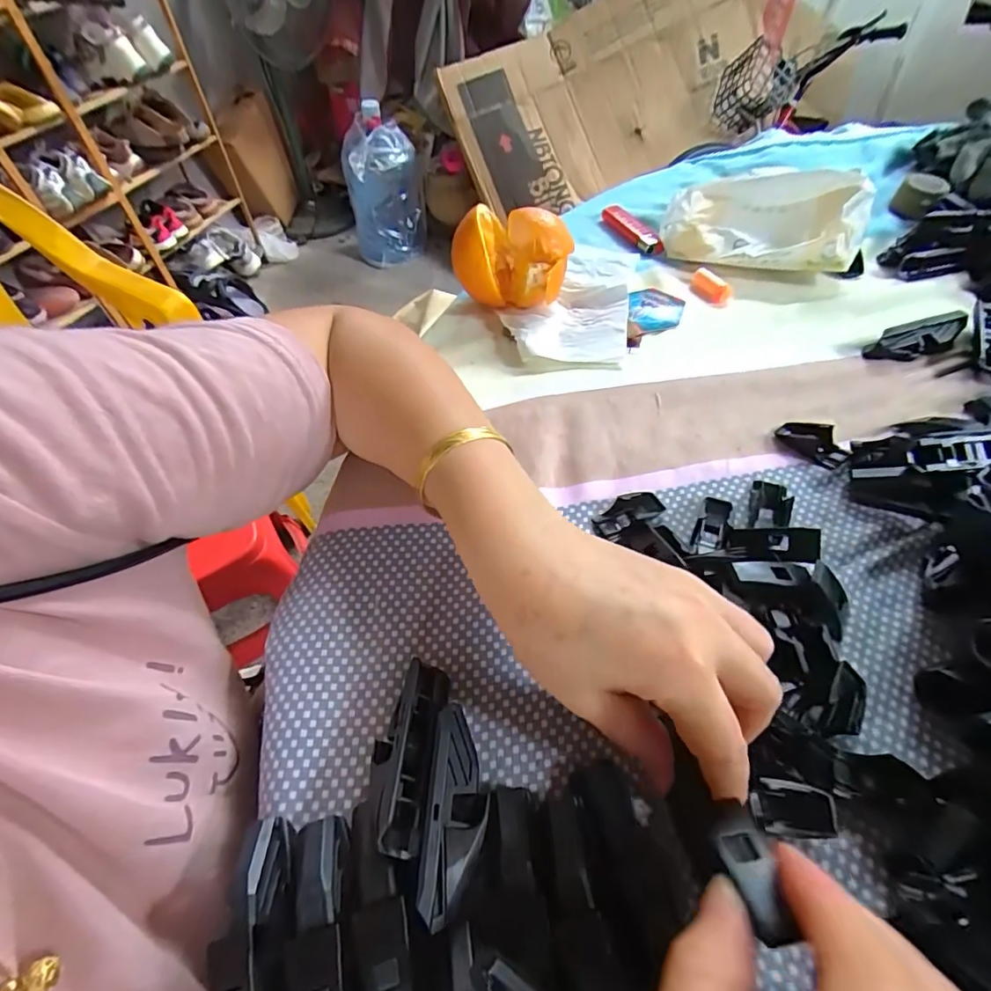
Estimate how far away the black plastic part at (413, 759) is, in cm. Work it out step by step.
Opposite edges: (423, 662), (384, 856)
Actual size ≈ 8.0 cm
Size in pixels = √((423 - 384)² + (856 - 662)²) = 198 px
Focal length ≈ 490 px
Distance from the camera = focal length × actual size / size in pixels = 490 × 8.0 / 198 = 19.8 cm
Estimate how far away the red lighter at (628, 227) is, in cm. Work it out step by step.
Opposite edges: (604, 208), (661, 252)
Actual size ≈ 6.8 cm
Size in pixels = √((661 - 604)² + (252 - 208)²) = 72 px
Distance from the camera = focal length × actual size / size in pixels = 490 × 6.8 / 72 = 46.3 cm
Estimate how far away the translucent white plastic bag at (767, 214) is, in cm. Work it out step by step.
Opposite edges: (663, 215), (868, 225)
Actual size ≈ 17.1 cm
Size in pixels = √((868 - 663)² + (225 - 215)²) = 205 px
Distance from the camera = focal length × actual size / size in pixels = 490 × 17.1 / 205 = 40.9 cm
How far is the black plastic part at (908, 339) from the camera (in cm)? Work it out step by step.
Opposite edges: (861, 353), (966, 327)
Actual size ≈ 7.5 cm
Size in pixels = √((966 - 861)² + (353 - 327)²) = 108 px
Distance from the camera = focal length × actual size / size in pixels = 490 × 7.5 / 108 = 34.0 cm
